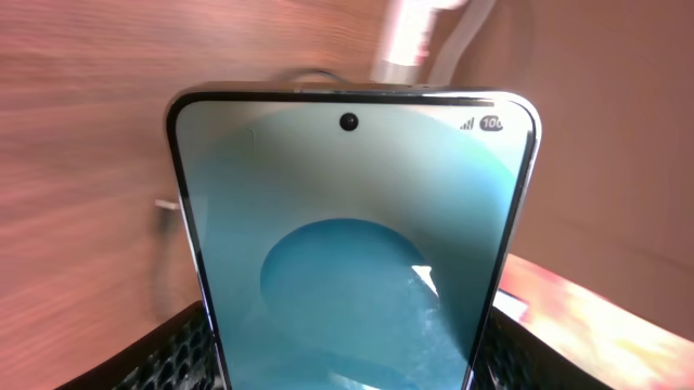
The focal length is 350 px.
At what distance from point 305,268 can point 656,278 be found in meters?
0.897

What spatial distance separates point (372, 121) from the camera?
2.81 inches

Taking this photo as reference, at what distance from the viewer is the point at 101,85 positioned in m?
0.197

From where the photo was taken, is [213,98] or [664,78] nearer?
[213,98]

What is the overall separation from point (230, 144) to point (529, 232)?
84.5 centimetres

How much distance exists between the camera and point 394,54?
1.398ft

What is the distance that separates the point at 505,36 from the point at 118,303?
2.432ft

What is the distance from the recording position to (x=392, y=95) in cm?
6.9

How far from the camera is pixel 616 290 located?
74.9cm

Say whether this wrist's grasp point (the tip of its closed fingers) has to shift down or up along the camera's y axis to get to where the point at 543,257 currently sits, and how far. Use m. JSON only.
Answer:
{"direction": "down", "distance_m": 0.105}

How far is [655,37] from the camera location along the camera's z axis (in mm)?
563

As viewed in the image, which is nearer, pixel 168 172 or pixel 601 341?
pixel 168 172

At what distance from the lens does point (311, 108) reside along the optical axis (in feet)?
0.232

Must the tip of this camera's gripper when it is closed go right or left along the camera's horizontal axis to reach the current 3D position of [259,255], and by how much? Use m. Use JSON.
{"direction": "left", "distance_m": 0.020}

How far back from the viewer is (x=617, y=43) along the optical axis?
1.936 feet

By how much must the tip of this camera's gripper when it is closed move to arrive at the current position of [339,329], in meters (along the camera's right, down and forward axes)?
(-0.001, 0.002, -0.002)

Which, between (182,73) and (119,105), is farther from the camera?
(182,73)

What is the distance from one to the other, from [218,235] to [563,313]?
2.499 m

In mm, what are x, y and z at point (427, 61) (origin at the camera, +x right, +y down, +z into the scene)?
(125, -210, 543)

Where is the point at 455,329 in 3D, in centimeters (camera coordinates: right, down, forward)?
(2.9, 3.5, 9.2)

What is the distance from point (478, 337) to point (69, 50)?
22.7cm

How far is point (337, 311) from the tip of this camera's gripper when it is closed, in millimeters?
6

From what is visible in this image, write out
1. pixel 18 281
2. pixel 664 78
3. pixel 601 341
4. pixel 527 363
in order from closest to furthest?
pixel 527 363
pixel 18 281
pixel 664 78
pixel 601 341

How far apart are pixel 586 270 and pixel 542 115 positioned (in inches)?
13.99

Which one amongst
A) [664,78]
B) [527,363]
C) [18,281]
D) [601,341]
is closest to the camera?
[527,363]

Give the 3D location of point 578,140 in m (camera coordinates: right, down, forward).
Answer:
(0.447, -0.109, 0.675)

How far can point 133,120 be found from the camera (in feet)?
0.727
